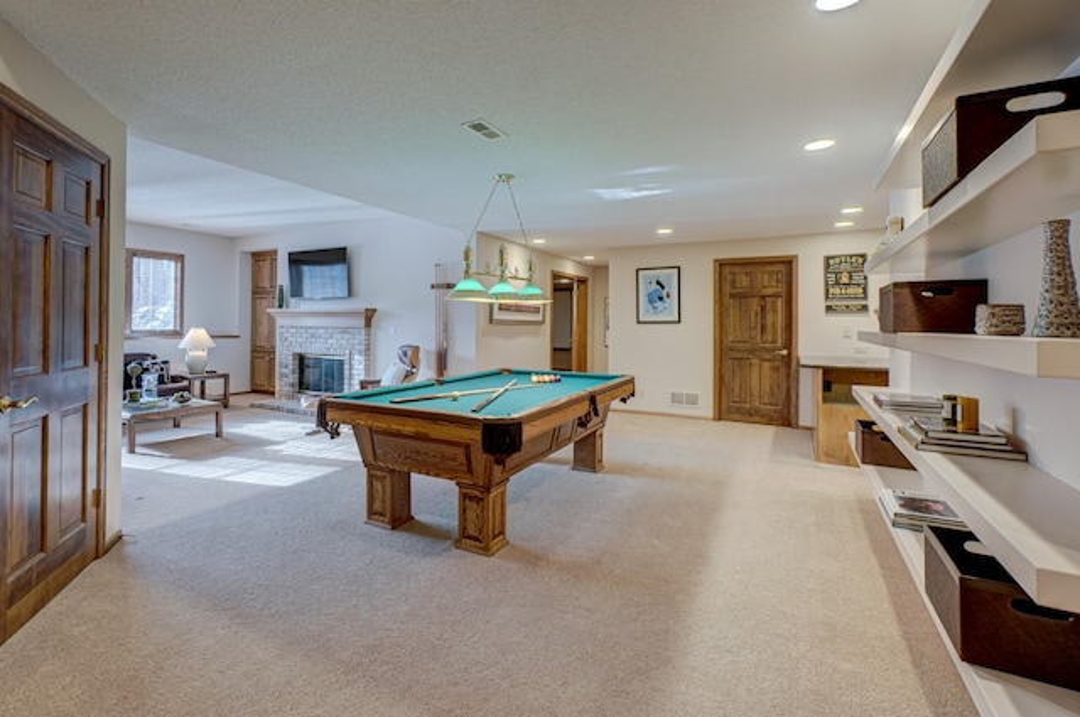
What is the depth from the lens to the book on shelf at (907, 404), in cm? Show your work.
Edges: (872, 399), (942, 406)
Actual size across the view ~ 28.9 cm
Size in pixels = sqrt((942 - 872)**2 + (406 - 399)**2) = 70 px
Focal length ~ 520 px
Distance = focal length * actual size / size in pixels = 520 * 28.9 / 70 = 214.7 cm
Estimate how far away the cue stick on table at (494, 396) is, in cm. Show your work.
Edges: (472, 412), (517, 380)
Actual size across the view ~ 33.9 cm
Size in pixels = sqrt((517 - 472)**2 + (412 - 380)**2) = 55 px
Distance = focal length * actual size / size in pixels = 520 * 33.9 / 55 = 320.5 cm
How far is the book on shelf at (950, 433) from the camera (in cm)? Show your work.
Edges: (912, 427), (1005, 434)
Actual size across the view ~ 27.9 cm
Size in pixels = sqrt((1005 - 912)**2 + (434 - 427)**2) = 93 px
Distance = focal length * actual size / size in pixels = 520 * 27.9 / 93 = 156.0 cm
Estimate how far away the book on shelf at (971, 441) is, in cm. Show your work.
Edges: (902, 435), (1019, 448)
Actual size across the view ~ 33.7 cm
Size in pixels = sqrt((1019 - 902)**2 + (448 - 435)**2) = 118 px
Distance = focal length * actual size / size in pixels = 520 * 33.7 / 118 = 148.5 cm
